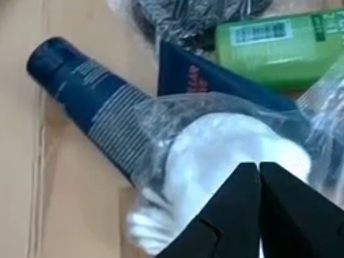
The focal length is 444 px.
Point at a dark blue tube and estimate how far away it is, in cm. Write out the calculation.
Pixel: (90, 95)
Endpoints: (75, 123), (120, 77)
Size in pixels = √((120 - 75)² + (123 - 77)²) = 64 px
Physical size ≈ 3.3 cm
Distance = focal length · physical size / size in pixels = 444 · 3.3 / 64 = 22.9 cm
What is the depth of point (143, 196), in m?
0.21
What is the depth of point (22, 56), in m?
0.27
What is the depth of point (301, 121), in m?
0.20
